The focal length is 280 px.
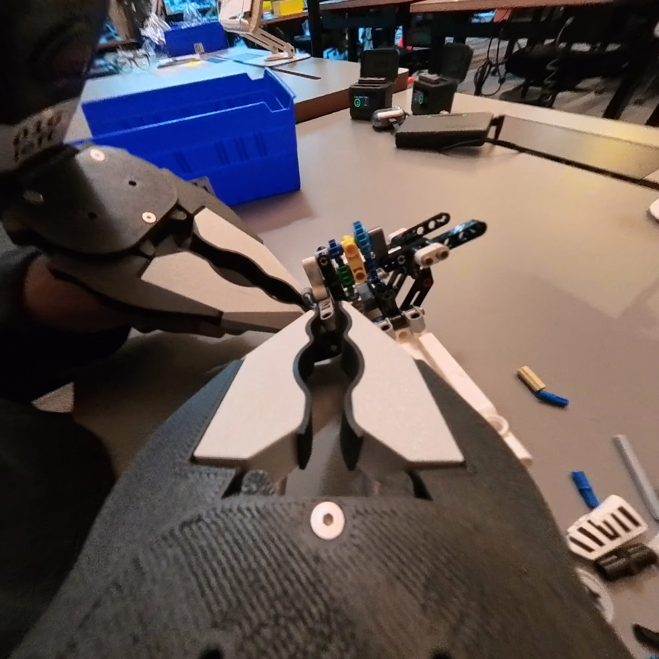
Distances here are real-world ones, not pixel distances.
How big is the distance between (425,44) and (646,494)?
117.53 inches

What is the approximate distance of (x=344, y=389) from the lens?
0.631 feet

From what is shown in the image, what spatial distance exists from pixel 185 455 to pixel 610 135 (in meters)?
0.622

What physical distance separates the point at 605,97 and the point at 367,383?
390.8 centimetres

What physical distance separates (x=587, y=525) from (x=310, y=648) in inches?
6.34

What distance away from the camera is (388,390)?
0.082 meters

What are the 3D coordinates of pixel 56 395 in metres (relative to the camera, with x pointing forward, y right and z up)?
(0.218, -0.216, -0.052)

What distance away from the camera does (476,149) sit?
0.413m

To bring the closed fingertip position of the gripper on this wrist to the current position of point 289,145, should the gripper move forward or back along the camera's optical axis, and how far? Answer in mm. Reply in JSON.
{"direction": "forward", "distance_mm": 185}

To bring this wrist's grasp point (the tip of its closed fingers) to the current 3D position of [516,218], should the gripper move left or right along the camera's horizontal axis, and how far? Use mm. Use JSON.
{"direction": "right", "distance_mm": 199}

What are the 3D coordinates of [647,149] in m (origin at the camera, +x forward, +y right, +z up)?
(0.356, 0.410, 0.232)

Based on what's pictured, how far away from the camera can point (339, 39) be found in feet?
10.067

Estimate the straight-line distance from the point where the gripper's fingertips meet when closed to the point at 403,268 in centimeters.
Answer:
4.7

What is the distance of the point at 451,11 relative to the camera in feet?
5.237

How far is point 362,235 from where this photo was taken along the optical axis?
152mm

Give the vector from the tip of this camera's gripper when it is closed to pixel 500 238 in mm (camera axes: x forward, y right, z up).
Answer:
(125, 172, 77)

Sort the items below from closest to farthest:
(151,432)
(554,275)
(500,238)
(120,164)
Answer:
1. (120,164)
2. (151,432)
3. (554,275)
4. (500,238)

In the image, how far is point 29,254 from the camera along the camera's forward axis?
6.48 inches

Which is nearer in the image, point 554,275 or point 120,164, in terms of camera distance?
point 120,164

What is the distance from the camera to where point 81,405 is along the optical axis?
0.673 ft

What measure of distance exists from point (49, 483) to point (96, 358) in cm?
11.1

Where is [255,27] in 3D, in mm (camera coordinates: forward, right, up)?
(780, -210, 853)

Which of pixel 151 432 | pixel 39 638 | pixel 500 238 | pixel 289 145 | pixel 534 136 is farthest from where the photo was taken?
pixel 534 136

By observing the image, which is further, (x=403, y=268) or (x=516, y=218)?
(x=516, y=218)

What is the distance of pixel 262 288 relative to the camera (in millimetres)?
177

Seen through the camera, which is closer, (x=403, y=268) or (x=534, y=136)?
(x=403, y=268)

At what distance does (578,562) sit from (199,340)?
0.872 ft
